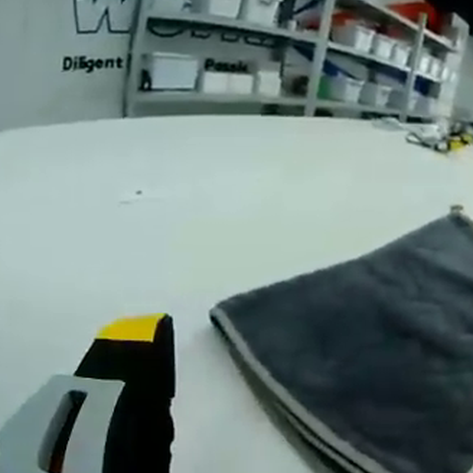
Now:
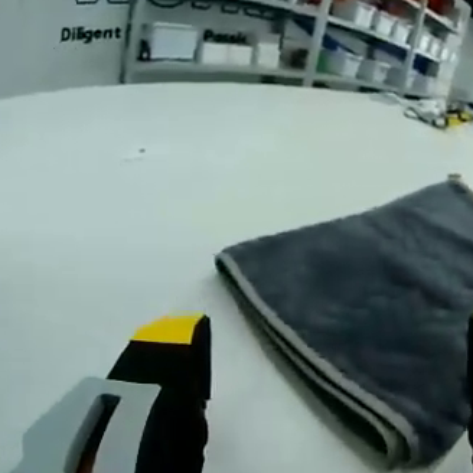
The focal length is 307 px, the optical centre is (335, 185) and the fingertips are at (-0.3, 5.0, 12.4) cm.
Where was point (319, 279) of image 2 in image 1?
[313, 333]
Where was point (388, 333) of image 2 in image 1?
[384, 389]
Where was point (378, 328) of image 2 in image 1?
[373, 383]
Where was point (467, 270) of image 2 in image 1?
[469, 312]
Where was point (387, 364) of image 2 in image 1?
[381, 421]
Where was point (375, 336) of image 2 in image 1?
[370, 393]
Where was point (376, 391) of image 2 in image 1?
[368, 450]
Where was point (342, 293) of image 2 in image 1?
[337, 348]
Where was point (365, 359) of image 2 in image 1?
[359, 418]
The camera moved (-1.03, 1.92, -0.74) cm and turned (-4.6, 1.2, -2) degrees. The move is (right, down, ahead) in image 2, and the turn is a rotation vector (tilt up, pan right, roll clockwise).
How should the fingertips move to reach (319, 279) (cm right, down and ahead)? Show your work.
Match in image 1: (313, 333)
Lens distortion: too large to triangulate
Estimated depth: about 20.0 cm
Right of the camera: about -1.1 cm
Down from the camera: about 6.3 cm
From the fingertips = (right, down, depth) - fingertips = (-1.1, 6.3, 20.0) - (-0.3, 5.0, 12.4) = (-0.8, 1.3, 7.6) cm
If I closed now, would that point be between the fingertips? no
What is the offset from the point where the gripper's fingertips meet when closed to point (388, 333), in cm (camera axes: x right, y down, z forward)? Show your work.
Match in image 1: (384, 389)
Lens distortion: too large to triangulate
Estimated depth: about 16.5 cm
Right of the camera: about 3.1 cm
Down from the camera: about 8.8 cm
From the fingertips = (right, down, depth) - fingertips = (3.1, 8.8, 16.5) - (-0.3, 5.0, 12.4) = (3.4, 3.8, 4.1) cm
If I closed now, would that point be between the fingertips? no
